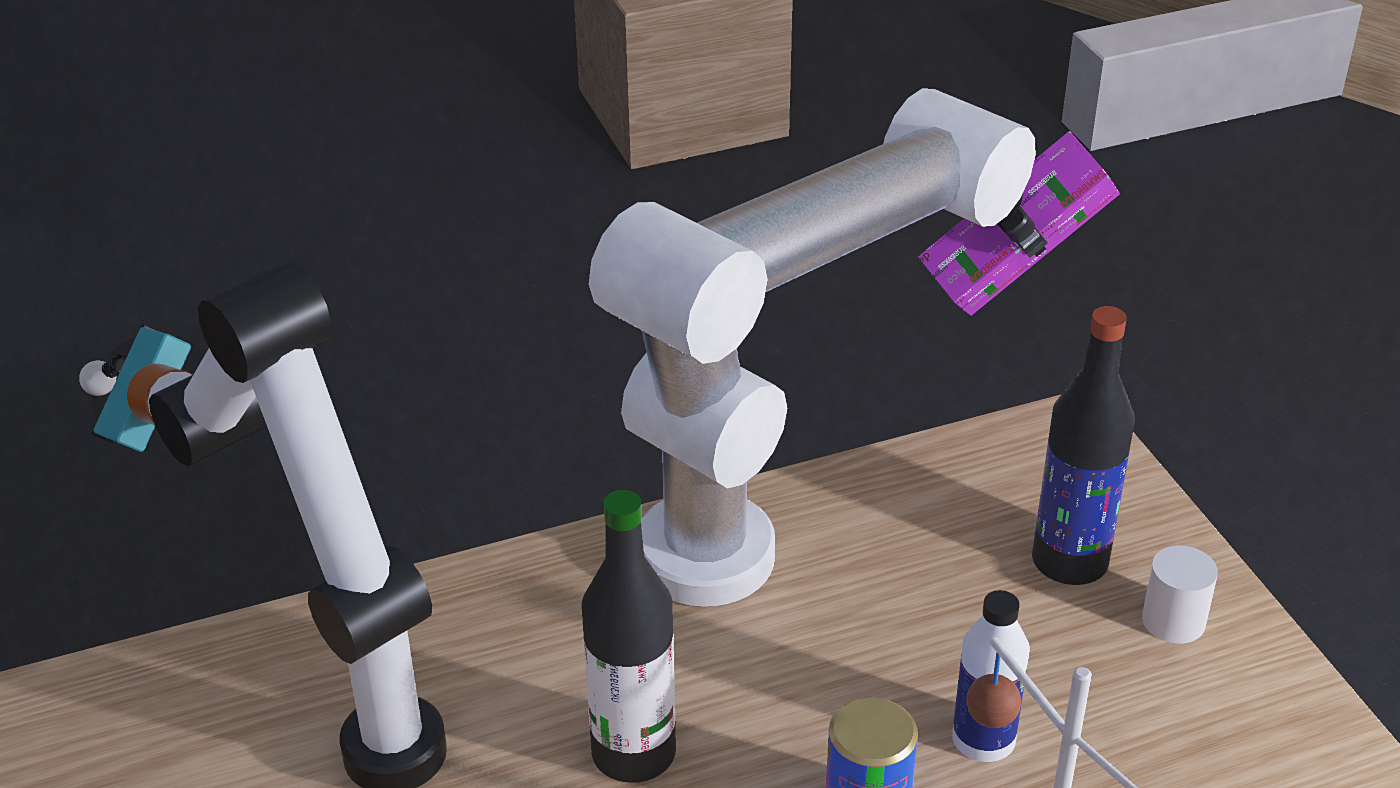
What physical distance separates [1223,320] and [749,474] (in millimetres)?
1853

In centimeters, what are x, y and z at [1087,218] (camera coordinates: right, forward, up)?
(43.3, 213.0, 19.6)

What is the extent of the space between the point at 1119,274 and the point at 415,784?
2.165m

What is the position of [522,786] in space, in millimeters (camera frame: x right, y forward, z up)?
(-156, 1679, -346)

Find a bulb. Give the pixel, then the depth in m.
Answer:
(100, 376), 1.865 m

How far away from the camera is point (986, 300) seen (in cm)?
215.6

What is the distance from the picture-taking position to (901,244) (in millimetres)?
3576

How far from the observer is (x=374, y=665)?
1593 millimetres

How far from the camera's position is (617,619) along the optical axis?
5.116 ft

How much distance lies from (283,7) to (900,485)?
277.6 cm

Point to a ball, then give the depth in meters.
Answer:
(993,701), 1.494 meters

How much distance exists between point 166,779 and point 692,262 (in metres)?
0.656

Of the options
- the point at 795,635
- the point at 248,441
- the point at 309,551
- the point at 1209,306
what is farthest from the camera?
the point at 1209,306

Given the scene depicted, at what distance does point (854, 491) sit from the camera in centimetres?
197.2

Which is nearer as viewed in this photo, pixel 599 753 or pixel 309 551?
pixel 599 753

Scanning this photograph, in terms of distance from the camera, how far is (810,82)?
4.038m

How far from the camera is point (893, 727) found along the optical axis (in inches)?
62.41

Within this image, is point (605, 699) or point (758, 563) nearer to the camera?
point (605, 699)

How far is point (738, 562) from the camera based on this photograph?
6.048 feet
